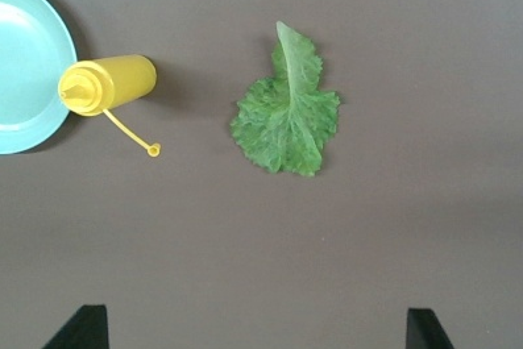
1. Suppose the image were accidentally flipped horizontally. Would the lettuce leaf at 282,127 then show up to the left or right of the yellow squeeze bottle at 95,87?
left
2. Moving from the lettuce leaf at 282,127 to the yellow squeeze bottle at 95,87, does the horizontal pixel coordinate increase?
no
